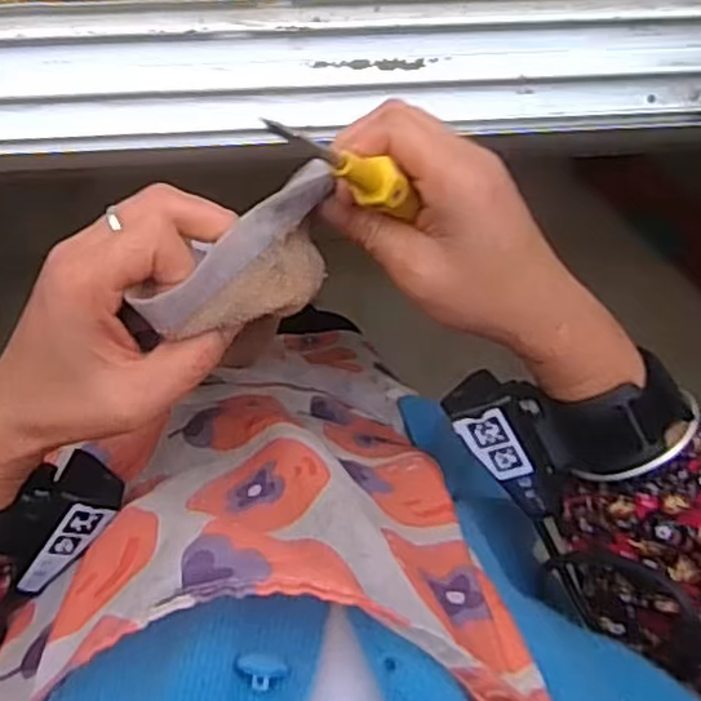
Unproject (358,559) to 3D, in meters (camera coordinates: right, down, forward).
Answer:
(0.001, 0.069, 0.279)

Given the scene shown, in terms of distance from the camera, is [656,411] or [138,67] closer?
[656,411]

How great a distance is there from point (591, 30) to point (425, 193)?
196 millimetres

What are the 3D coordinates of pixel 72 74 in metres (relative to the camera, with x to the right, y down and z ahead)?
(-0.146, -0.145, 0.387)

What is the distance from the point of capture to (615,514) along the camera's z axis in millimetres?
367

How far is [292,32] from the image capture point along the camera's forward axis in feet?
1.330

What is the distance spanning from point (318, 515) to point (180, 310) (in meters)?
0.091

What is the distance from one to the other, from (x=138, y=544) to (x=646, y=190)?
4.299 feet

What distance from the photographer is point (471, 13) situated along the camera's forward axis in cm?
42.7

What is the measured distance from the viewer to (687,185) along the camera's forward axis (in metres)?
1.388

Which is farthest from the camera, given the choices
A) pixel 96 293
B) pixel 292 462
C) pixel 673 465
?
pixel 673 465

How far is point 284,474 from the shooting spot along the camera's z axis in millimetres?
325

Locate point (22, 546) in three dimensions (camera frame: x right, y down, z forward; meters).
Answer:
(-0.149, 0.088, 0.352)

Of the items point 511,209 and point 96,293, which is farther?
point 511,209

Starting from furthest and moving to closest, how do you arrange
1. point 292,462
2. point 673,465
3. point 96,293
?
point 673,465 → point 292,462 → point 96,293

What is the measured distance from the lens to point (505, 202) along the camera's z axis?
0.333m

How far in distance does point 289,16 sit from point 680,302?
124.1 cm

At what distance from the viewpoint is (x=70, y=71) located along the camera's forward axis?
0.386 m

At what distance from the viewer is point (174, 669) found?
24.2 centimetres

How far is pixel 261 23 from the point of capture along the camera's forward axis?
398 mm

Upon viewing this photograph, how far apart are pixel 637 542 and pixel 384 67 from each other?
0.856 ft

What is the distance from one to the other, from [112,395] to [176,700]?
0.109 metres

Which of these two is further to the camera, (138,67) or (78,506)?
(138,67)
